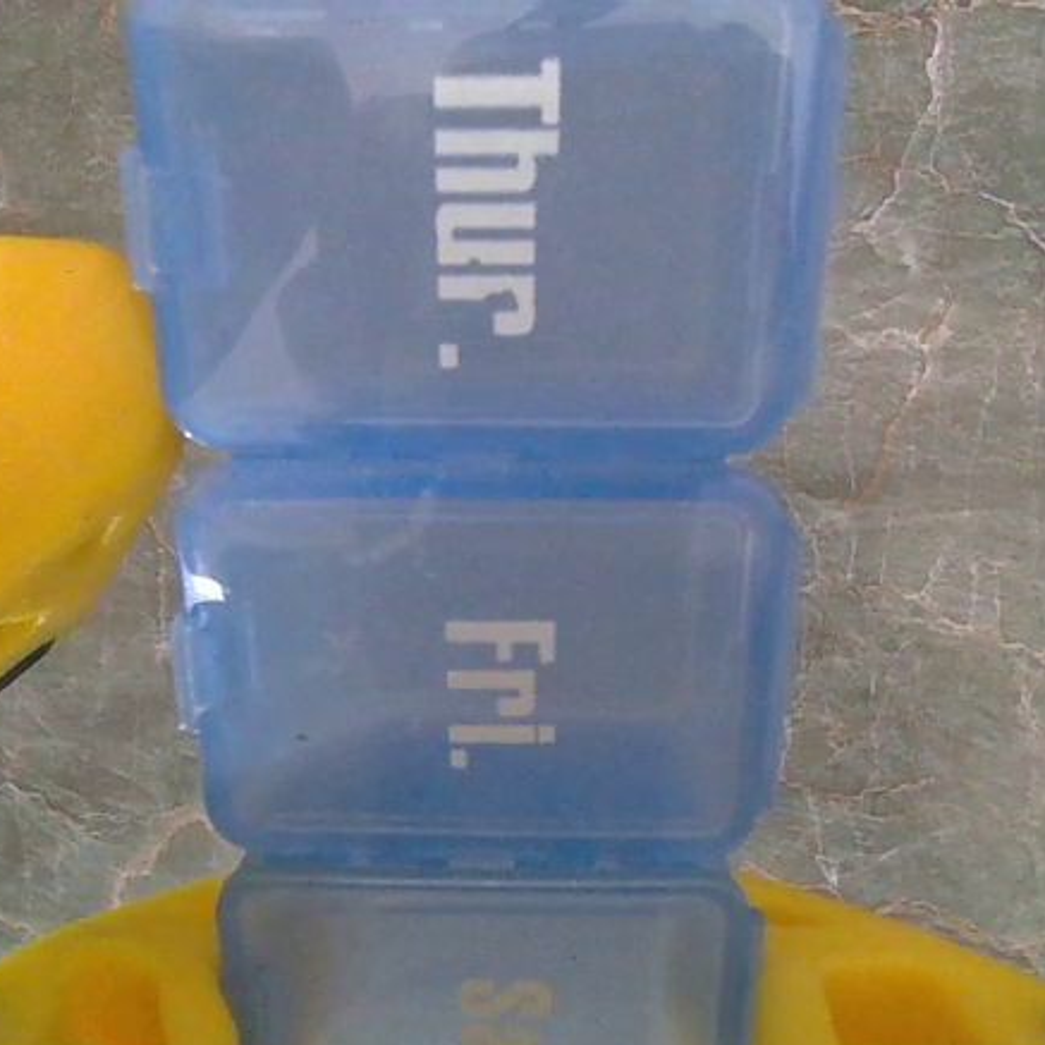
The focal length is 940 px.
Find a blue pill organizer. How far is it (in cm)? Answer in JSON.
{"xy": [412, 1010], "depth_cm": 6.9}
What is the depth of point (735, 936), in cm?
6.8
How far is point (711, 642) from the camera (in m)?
0.061
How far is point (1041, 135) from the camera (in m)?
0.166
